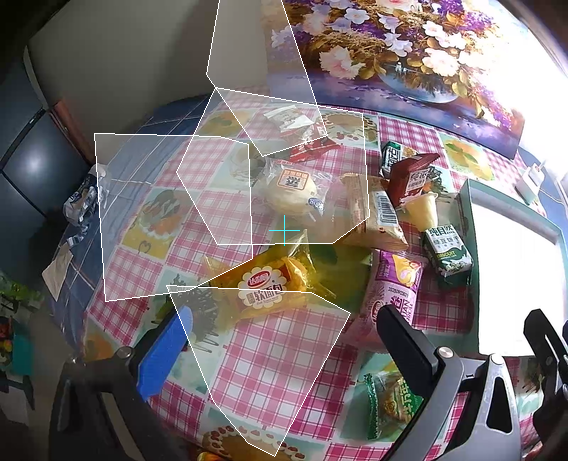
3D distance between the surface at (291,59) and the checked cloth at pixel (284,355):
49.7 cm.
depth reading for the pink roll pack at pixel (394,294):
16.2 cm.
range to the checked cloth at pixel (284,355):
18.5 cm.
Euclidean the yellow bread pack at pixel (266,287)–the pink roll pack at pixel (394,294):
10.9 cm.
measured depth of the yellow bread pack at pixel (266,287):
18.1 cm.
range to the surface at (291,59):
32.5 cm.
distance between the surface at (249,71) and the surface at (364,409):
70.1 cm.
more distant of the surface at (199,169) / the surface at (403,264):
The surface at (199,169).
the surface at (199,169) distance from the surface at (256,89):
32.0 cm.
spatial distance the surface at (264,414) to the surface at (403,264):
19.2 cm.
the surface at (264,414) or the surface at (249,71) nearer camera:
The surface at (264,414).
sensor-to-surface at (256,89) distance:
46.5 cm.
